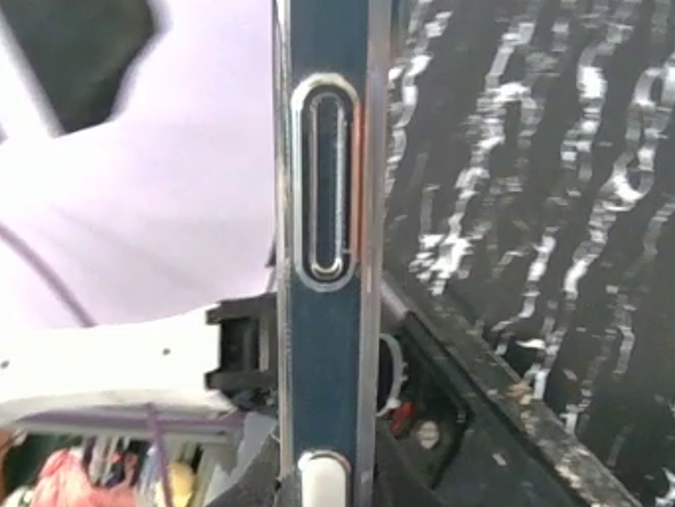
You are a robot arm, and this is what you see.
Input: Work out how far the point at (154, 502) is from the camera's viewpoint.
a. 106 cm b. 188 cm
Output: a
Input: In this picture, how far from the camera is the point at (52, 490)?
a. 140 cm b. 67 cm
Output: a
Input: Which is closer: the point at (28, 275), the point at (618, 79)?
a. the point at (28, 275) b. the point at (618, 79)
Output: b
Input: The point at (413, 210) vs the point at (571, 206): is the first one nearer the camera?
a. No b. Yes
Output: a
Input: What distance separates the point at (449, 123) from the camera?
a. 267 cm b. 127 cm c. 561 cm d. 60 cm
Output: d
